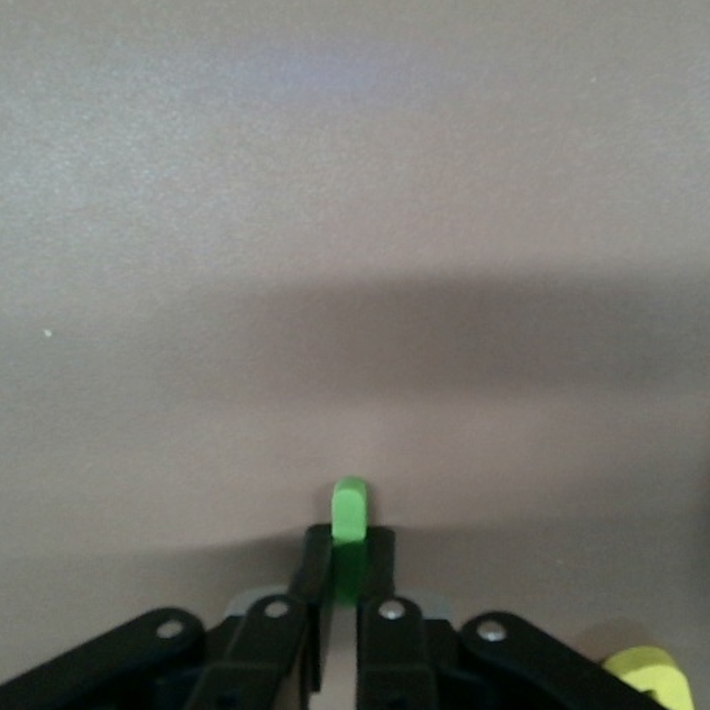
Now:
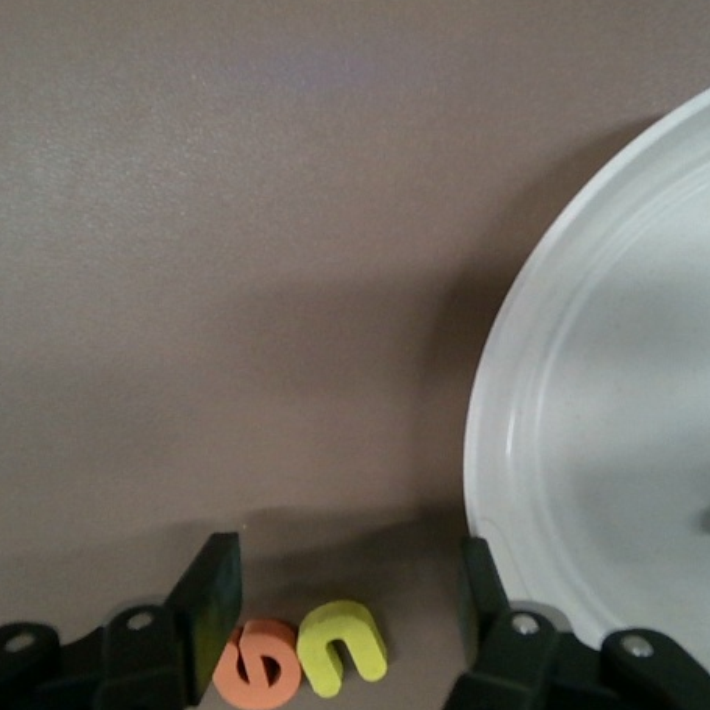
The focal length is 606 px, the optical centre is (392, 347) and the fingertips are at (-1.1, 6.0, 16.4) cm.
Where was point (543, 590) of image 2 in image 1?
out of view
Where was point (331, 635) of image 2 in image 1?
[646, 684]
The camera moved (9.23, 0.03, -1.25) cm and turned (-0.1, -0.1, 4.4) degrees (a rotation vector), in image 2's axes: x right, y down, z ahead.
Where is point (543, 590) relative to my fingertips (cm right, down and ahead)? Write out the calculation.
Match in image 1: out of view, so can't triangulate
Depth by eye ≈ 15.7 cm
Right of the camera = (x − centre x) × depth ÷ focal length = (543 − 392) × 15.7 ÷ 606 = 3.9 cm
Down from the camera = (y − centre y) × depth ÷ focal length = (590 − 347) × 15.7 ÷ 606 = 6.3 cm
Offset = (right, down, depth) − fingertips = (3.9, 6.3, 15.7) − (-1.1, 6.0, 16.4) = (5.0, 0.3, -0.7) cm
Is that point where the fingertips would close? no
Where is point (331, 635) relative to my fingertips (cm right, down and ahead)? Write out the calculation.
Match in image 1: (646, 684)
Lens distortion: small
Without the rotation = (646, 684) rotated by (0.1, 0.1, -4.4) degrees = (672, 662)
Shift in x = 672 − 331 = 341 px
Pixels from centre = 672 − 392 = 280 px
Depth = (focal length × move right − pixels from centre × move ahead) ÷ shift = (606 × 9.23 − 280 × (-1.25)) ÷ 341 = (5593.38 − (-350)) ÷ 341 = 5943.38 ÷ 341 = 17.4 cm
Right of the camera = (x − centre x) × depth ÷ focal length = (331 − 392) × 17.4 ÷ 606 = -1.8 cm
Down from the camera = (y − centre y) × depth ÷ focal length = (635 − 347) × 17.4 ÷ 606 = 8.3 cm
Offset = (right, down, depth) − fingertips = (-1.8, 8.3, 17.4) − (-1.1, 6.0, 16.4) = (-0.7, 2.3, 1.0) cm
Is that point where the fingertips would close? no
